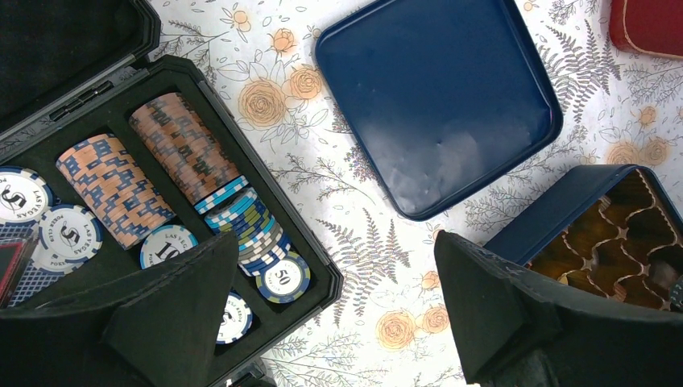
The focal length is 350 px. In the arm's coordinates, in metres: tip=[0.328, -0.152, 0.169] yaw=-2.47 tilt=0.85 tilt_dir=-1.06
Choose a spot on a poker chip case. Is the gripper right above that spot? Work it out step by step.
Poker chip case: pixel (318, 286)
Going straight down, the gripper lands at: (308, 212)
Offset right in the picture ≈ 0.004 m
Offset up in the picture ≈ -0.052 m
Picture right, in the arm's axes = (cos(yaw), sin(yaw)) = (cos(-2.47), sin(-2.47)) = (-0.783, -0.622)
Picture up, in the arm's axes = (-sin(yaw), cos(yaw)) = (0.622, -0.783)
Move = offset right × picture right + offset up × picture up = 0.004 × (-0.783, -0.622) + (-0.052) × (0.622, -0.783) = (-0.035, 0.038) m
Goal = tip + move = (0.328, -0.152) + (-0.035, 0.038) = (0.293, -0.114) m
Distance to move = √((-0.035)² + 0.038²) = 0.052 m
Lined up (within 0.02 m)? 0.052 ≥ 0.02, so no
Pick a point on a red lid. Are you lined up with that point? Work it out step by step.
Red lid: pixel (648, 24)
Going straight down, the gripper lands at: (308, 212)
Offset right in the picture ≈ 0.339 m
Offset up in the picture ≈ 0.188 m
Picture right, in the arm's axes = (cos(yaw), sin(yaw)) = (cos(-2.47), sin(-2.47)) = (-0.783, -0.622)
Picture up, in the arm's axes = (-sin(yaw), cos(yaw)) = (0.622, -0.783)
Move = offset right × picture right + offset up × picture up = 0.339 × (-0.783, -0.622) + 0.188 × (0.622, -0.783) = (-0.149, -0.358) m
Goal = tip + move = (0.328, -0.152) + (-0.149, -0.358) = (0.179, -0.510) m
Distance to move = √((-0.149)² + (-0.358)²) = 0.388 m
Lined up (within 0.02 m)? 0.388 ≥ 0.02, so no
